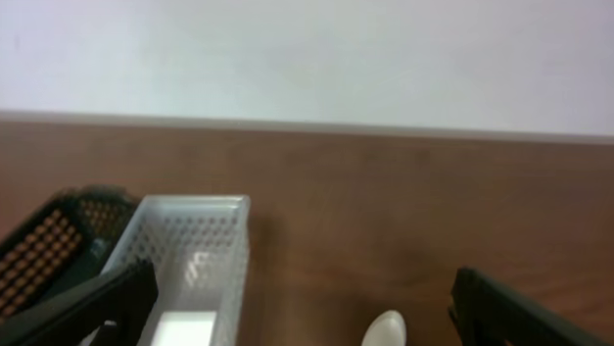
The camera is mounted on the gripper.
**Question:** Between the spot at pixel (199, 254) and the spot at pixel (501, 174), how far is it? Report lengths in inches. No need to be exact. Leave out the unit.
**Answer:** 18

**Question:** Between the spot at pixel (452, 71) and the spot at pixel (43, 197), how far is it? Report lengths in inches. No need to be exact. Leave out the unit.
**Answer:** 27

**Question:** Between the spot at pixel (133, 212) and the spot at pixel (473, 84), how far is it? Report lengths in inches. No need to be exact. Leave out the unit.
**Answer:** 21

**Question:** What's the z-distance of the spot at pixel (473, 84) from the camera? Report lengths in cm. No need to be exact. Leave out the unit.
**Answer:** 53

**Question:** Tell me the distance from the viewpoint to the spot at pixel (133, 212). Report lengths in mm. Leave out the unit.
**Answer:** 354

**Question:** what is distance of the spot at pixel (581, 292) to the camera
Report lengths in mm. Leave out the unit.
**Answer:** 347

